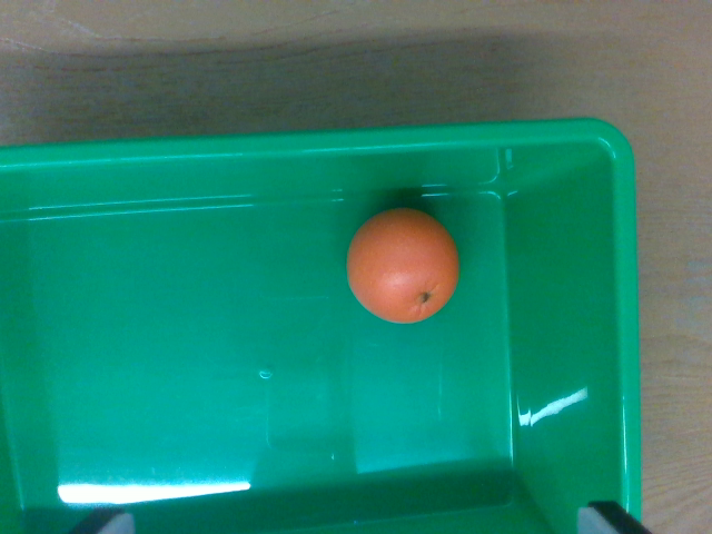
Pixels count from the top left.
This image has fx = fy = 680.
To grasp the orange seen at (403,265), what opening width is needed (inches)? 2.7
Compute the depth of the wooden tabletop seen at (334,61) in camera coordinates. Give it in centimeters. 45.4
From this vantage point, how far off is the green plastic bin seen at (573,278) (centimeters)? 39.3
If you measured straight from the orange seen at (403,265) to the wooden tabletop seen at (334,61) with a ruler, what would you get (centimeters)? 15.3
